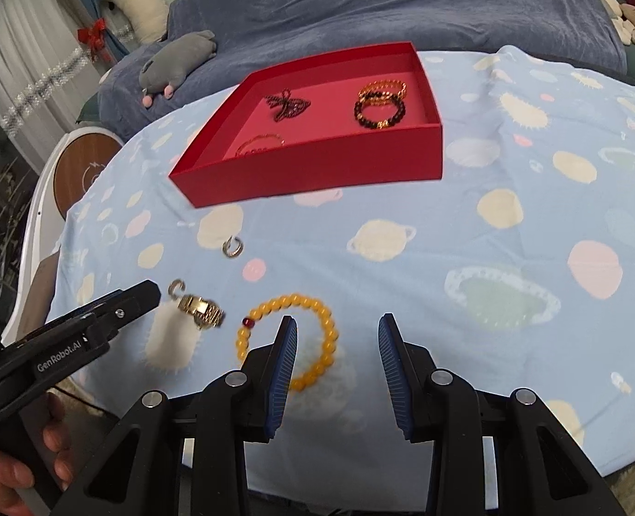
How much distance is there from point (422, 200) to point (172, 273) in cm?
21.5

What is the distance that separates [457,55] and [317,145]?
1.182 ft

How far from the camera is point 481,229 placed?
0.16 metres

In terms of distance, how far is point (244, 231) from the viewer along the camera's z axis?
0.755ft

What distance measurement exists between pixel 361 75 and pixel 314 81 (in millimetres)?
69

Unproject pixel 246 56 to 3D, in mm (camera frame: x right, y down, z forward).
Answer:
(-282, -751, 855)

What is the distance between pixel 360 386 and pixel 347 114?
0.27m

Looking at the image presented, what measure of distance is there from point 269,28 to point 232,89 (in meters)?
0.84

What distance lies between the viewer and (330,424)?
0.13 m

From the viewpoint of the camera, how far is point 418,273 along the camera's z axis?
16.2cm

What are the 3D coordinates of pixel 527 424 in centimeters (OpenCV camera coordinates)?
(5.4, 4.5, 5.1)

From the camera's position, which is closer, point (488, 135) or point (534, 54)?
point (488, 135)

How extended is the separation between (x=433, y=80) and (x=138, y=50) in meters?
1.64

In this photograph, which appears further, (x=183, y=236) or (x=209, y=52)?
(x=209, y=52)

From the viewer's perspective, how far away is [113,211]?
1.190ft

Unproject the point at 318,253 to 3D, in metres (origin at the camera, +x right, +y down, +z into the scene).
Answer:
(0.001, -0.003, 0.193)

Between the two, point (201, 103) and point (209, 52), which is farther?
point (209, 52)

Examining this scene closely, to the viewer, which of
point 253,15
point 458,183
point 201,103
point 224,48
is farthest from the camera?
point 224,48

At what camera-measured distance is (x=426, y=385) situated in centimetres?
7.4

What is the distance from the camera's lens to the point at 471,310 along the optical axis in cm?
13.9

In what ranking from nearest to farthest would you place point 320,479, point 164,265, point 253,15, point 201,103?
1. point 320,479
2. point 164,265
3. point 201,103
4. point 253,15

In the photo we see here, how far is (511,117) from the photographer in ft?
0.68

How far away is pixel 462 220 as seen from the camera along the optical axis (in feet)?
0.56
